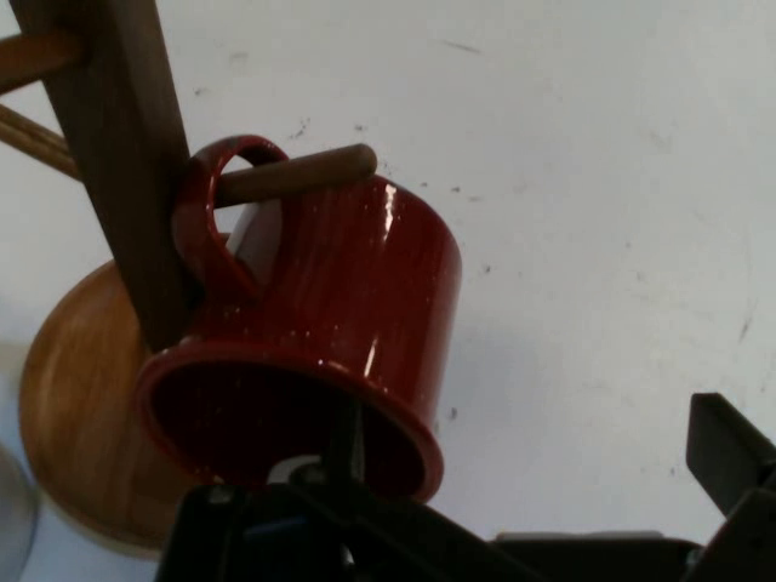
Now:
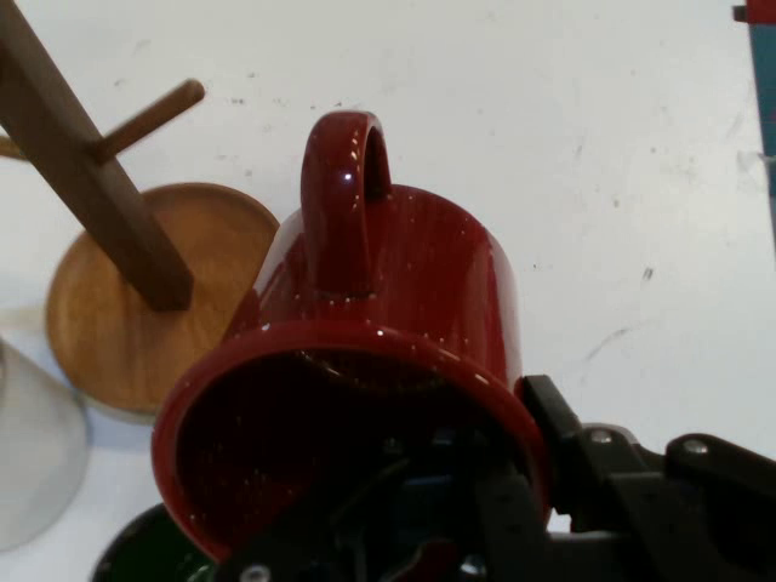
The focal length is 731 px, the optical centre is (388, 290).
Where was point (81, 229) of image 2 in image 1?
[106, 257]
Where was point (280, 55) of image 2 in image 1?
[399, 113]
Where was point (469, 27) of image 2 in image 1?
[628, 142]
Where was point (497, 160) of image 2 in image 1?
[643, 313]
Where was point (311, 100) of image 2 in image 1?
[424, 175]
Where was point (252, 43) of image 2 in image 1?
[369, 90]
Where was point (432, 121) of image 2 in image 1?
[567, 241]
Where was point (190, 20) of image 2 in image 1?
[303, 45]
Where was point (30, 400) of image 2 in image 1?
out of view
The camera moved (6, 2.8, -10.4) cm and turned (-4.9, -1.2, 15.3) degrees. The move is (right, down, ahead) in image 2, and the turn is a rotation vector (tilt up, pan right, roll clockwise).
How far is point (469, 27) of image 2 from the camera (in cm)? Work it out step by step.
Match in image 1: (628, 142)
Lens distortion: small
Without the rotation = (628, 142) rotated by (4.9, 1.2, -15.3) degrees = (593, 12)
Disparity in x = 593 - 469 = 124 px
Pixels from centre = 593 - 388 = 205 px
Depth = (focal length * move right - pixels from centre * move ahead) / disparity = (731 * 6 - 205 * (-10.4)) / 124 = (4386 - (-2132)) / 124 = 6518 / 124 = 52.6 cm
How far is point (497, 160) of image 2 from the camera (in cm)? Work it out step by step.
Match in image 1: (643, 313)
Lens distortion: small
Without the rotation = (643, 313) rotated by (4.9, 1.2, -15.3) degrees = (650, 180)
Disparity in x = 650 - 497 = 153 px
Pixels from centre = 650 - 388 = 262 px
Depth = (focal length * move right - pixels from centre * move ahead) / disparity = (731 * 6 - 262 * (-10.4)) / 153 = (4386 - (-2724.8)) / 153 = 7110.8 / 153 = 46.5 cm
